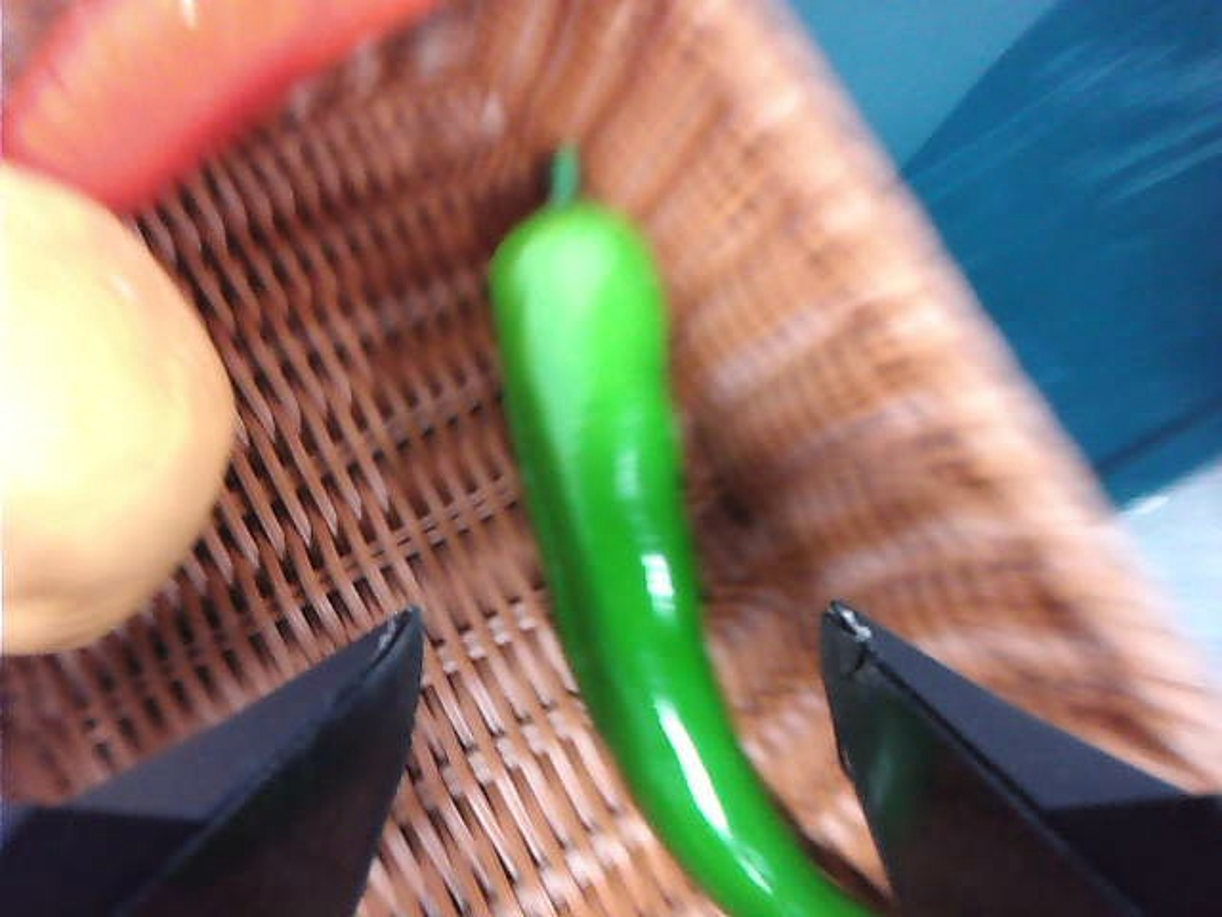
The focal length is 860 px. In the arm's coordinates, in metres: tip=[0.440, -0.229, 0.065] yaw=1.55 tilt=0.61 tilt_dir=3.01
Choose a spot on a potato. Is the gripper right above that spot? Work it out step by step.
Potato: pixel (86, 421)
Going straight down, the gripper lands at: (619, 638)
Error right in the image ≈ -0.075 m
Error up in the image ≈ 0.027 m
Image right, in the arm's axes = (cos(yaw), sin(yaw)) = (cos(1.55), sin(1.55)) = (0.021, 1.000)
Image up, in the arm's axes = (-sin(yaw), cos(yaw)) = (-1.000, 0.021)
Move = error right × image right + error up × image up = -0.075 × (0.021, 1.000) + 0.027 × (-1.000, 0.021) = (-0.029, -0.074) m
Goal = tip + move = (0.440, -0.229) + (-0.029, -0.074) = (0.411, -0.303) m
Length of the move = √((-0.029)² + (-0.074)²) = 0.079 m
Lined up (within 0.02 m)? 0.079 ≥ 0.02, so no
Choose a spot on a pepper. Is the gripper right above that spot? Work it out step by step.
Pepper: pixel (613, 553)
Going straight down, the gripper lands at: (619, 638)
Error right in the image ≈ -0.001 m
Error up in the image ≈ 0.014 m
Image right, in the arm's axes = (cos(yaw), sin(yaw)) = (cos(1.55), sin(1.55)) = (0.021, 1.000)
Image up, in the arm's axes = (-sin(yaw), cos(yaw)) = (-1.000, 0.021)
Move = error right × image right + error up × image up = -0.001 × (0.021, 1.000) + 0.014 × (-1.000, 0.021) = (-0.014, -0.001) m
Goal = tip + move = (0.440, -0.229) + (-0.014, -0.001) = (0.426, -0.230) m
Length of the move = √((-0.014)² + (-0.001)²) = 0.014 m
Lined up (within 0.02 m)? 0.014 < 0.02, so yes
